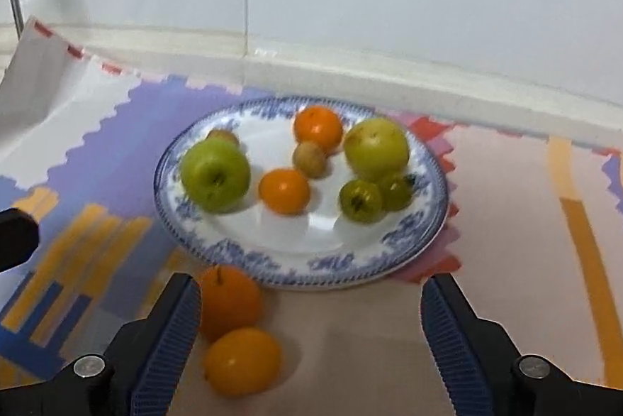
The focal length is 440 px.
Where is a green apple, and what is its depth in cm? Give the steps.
Pixel: (215, 174)
Endpoints: (189, 147), (243, 200)
Size in pixels = sqrt((243 - 189)^2 + (200 - 147)^2) = 76 px
Real size ≈ 5.0 cm
Depth = focal length * real size / size in pixels = 440 * 5.0 / 76 = 28.9 cm
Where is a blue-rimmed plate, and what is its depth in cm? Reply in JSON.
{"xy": [234, 253], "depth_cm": 25.8}
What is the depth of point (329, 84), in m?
0.411
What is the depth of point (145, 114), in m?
0.401
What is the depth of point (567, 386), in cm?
6.3
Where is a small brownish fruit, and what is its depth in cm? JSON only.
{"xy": [310, 158], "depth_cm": 32.3}
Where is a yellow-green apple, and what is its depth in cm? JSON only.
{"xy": [376, 148], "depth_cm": 30.9}
